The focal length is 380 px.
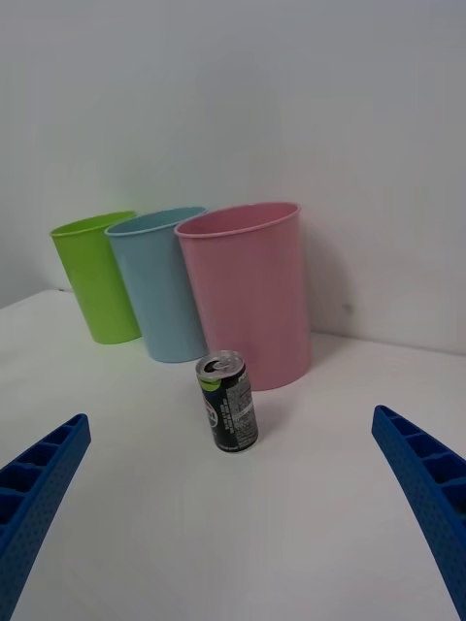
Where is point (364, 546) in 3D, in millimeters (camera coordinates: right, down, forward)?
(110, 189, 305)

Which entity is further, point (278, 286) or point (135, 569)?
point (278, 286)

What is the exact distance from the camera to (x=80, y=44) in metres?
0.655

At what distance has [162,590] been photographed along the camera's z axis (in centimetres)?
30.3

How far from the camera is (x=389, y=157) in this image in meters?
0.458

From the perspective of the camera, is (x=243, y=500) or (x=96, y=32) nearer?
(x=243, y=500)

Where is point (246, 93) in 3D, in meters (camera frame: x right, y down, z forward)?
(0.024, -0.304, 0.523)

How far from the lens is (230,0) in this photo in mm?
481

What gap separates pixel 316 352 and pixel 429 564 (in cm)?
32.1

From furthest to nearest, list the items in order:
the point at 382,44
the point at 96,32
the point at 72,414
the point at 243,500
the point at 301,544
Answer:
the point at 96,32, the point at 72,414, the point at 382,44, the point at 243,500, the point at 301,544

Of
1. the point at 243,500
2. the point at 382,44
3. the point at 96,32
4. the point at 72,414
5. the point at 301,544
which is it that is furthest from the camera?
the point at 96,32

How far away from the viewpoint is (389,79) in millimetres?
422

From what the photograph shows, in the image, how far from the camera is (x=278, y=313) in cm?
47.4

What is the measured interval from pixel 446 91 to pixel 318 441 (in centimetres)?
39.9

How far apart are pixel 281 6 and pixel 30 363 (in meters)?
0.695

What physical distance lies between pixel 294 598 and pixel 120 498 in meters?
0.198

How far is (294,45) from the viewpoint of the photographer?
1.513 feet

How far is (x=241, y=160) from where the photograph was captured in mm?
574

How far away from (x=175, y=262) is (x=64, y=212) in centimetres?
51.5

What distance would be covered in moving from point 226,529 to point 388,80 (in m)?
0.498

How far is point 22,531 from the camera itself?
89 millimetres

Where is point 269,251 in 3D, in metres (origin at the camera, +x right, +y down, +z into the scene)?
(0.046, -0.070, 0.436)

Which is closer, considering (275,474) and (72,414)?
(275,474)
